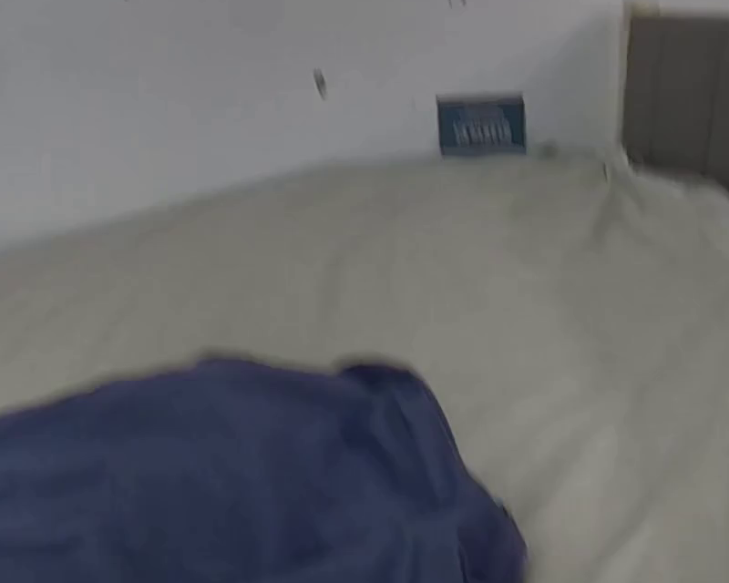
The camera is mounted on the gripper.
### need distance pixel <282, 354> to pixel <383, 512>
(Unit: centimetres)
They're about 19.1 centimetres apart.

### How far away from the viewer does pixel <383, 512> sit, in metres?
It's about 0.265 metres away.

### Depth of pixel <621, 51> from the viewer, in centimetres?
91.2 centimetres or so.

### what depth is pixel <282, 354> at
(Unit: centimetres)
It's 42.6 centimetres away.

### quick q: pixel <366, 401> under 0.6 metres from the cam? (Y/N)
Y

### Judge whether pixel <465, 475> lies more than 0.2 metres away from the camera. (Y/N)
Y

